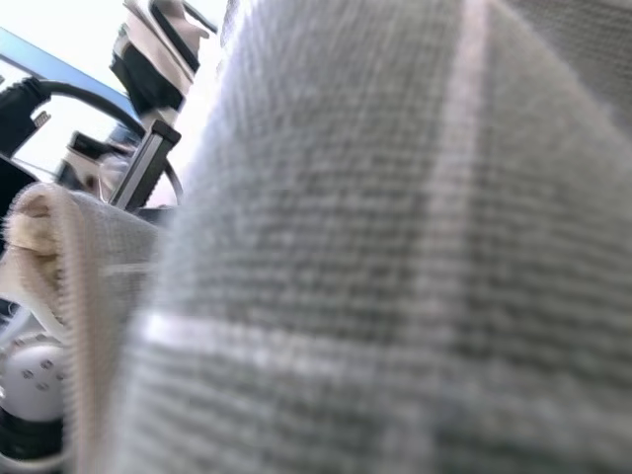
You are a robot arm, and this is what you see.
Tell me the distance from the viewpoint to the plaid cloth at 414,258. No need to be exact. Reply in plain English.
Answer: 0.05 m from the camera.
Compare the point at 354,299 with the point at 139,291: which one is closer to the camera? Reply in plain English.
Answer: The closer one is the point at 354,299.
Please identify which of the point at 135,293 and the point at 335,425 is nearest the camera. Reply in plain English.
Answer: The point at 335,425.
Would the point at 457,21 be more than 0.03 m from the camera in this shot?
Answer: yep
